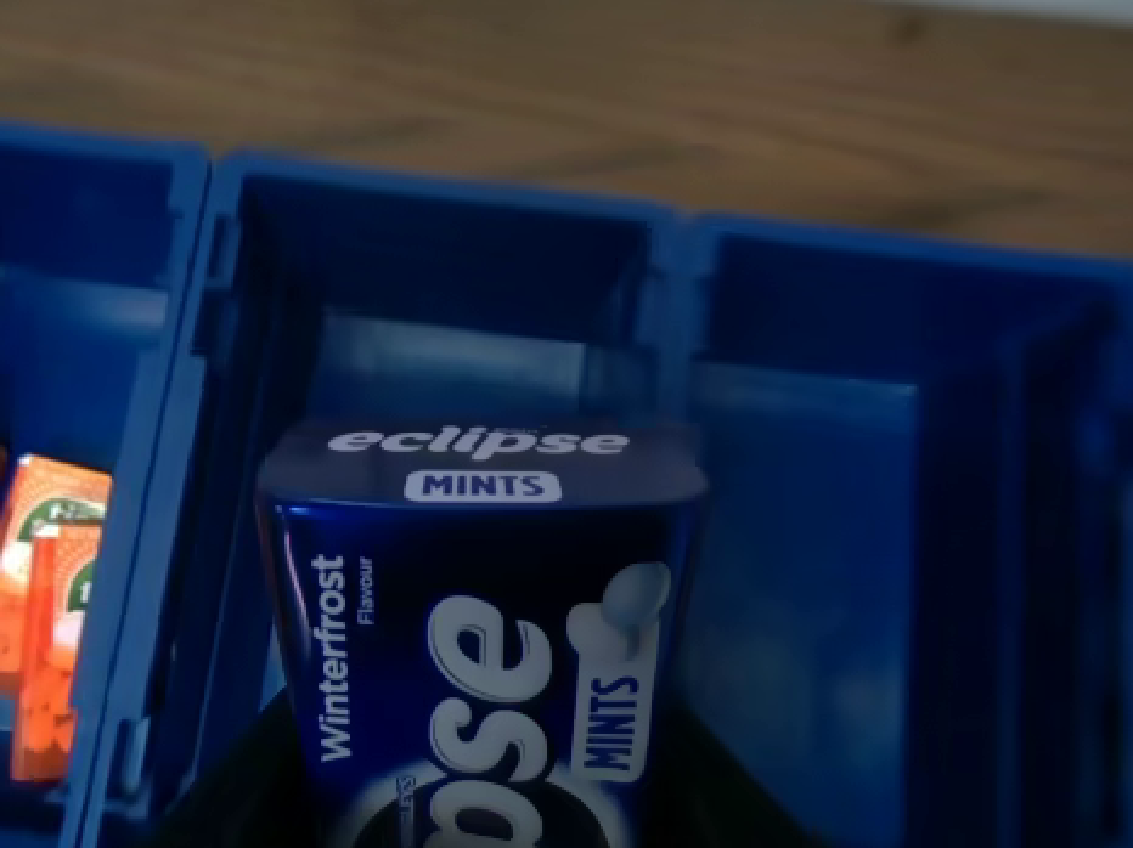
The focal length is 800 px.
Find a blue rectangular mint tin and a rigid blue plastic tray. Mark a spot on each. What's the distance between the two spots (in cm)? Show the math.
Blue rectangular mint tin: at (477, 545), depth ≈ 6.3 cm
Rigid blue plastic tray: at (10, 283), depth ≈ 23.5 cm
Gap across the image ≈ 15.3 cm
Depth gap = 23.5 - 6.3 = 17.2 cm
Distance = sqrt(gap across the image^2 + depth gap^2) = sqrt(15.3^2 + 17.2^2) = 23.0 cm
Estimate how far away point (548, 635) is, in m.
0.065
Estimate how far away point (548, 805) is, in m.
0.068
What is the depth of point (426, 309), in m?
0.229
